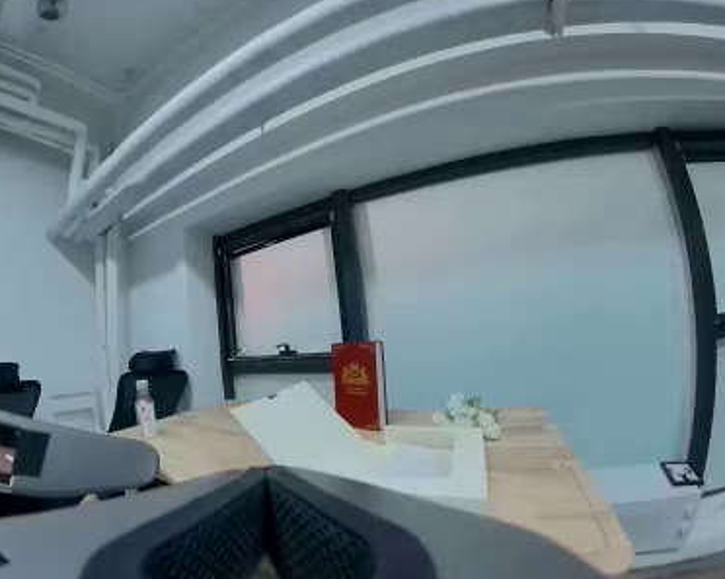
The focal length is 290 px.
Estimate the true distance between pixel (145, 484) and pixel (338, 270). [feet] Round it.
5 feet

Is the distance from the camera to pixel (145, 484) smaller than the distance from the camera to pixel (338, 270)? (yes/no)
yes

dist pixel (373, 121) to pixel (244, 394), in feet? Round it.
6 feet

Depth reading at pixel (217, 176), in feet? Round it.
5 feet

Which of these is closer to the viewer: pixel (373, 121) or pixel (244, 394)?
pixel (373, 121)

